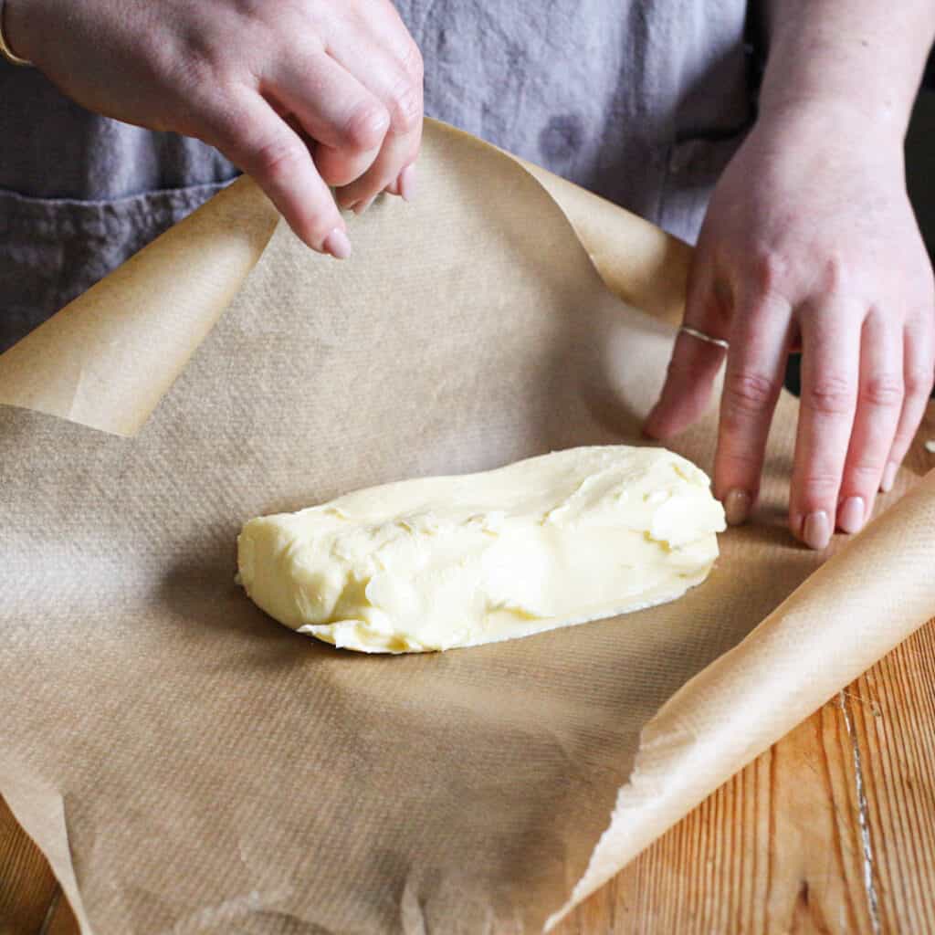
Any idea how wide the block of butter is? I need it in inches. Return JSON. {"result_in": 2.0}
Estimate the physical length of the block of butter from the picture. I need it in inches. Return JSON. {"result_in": 5.9}
